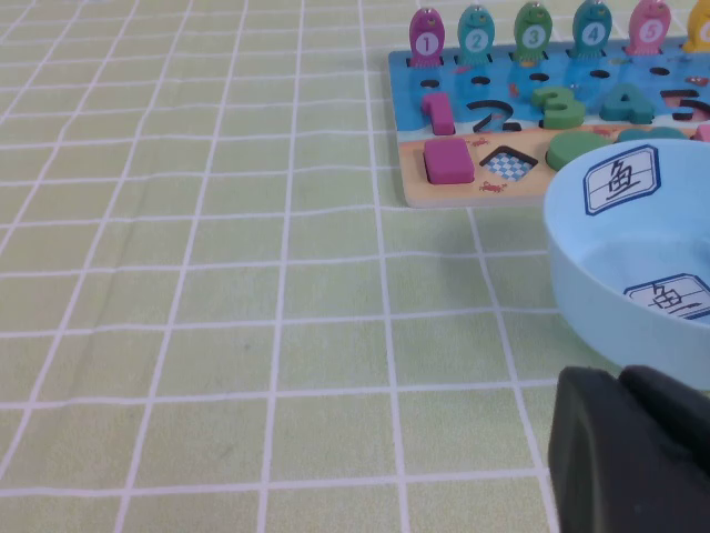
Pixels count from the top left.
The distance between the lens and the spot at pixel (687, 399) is 9.9 cm.
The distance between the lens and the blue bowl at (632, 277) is 31.1 cm.
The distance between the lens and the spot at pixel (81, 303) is 32.2 cm.
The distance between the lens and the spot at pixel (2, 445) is 26.3 cm.
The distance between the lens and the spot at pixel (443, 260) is 33.2 cm.
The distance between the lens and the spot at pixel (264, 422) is 26.5 cm.
